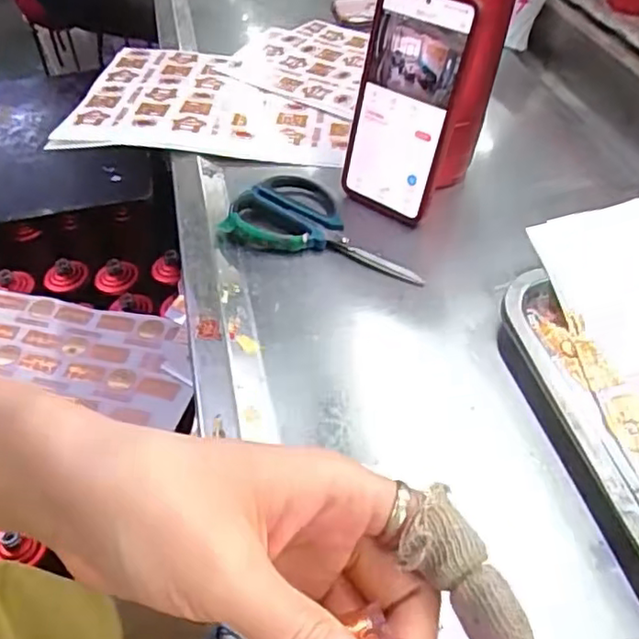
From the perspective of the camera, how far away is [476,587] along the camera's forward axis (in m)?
0.199

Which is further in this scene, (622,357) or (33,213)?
(33,213)

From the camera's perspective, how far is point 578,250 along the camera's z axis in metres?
0.457

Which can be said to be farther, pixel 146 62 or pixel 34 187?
pixel 34 187

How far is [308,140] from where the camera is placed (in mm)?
612

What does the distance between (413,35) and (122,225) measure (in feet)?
2.831

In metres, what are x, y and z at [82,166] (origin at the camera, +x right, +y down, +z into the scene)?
(-0.477, -0.307, 1.243)

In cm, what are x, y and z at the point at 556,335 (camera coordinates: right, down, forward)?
(15.8, 1.1, 42.6)

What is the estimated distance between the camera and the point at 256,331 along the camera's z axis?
43.5 cm

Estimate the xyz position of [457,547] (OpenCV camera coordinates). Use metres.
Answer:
(0.044, 0.073, 0.204)

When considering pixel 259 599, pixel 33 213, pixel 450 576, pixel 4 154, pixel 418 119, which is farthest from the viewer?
pixel 4 154

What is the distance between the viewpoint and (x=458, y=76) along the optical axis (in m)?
0.449

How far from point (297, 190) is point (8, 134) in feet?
3.537

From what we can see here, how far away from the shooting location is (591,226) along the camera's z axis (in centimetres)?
47.4

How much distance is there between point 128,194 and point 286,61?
1.931 feet

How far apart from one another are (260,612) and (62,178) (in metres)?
1.244

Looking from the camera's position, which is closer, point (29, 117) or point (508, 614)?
point (508, 614)

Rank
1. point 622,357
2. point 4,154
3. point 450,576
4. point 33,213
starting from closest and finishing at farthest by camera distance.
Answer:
point 450,576
point 622,357
point 33,213
point 4,154

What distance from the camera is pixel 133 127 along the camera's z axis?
23.41 inches

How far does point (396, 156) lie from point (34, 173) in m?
1.030

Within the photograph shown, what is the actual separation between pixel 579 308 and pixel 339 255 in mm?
175

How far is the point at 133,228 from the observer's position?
119.5 cm

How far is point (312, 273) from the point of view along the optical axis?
1.557 feet
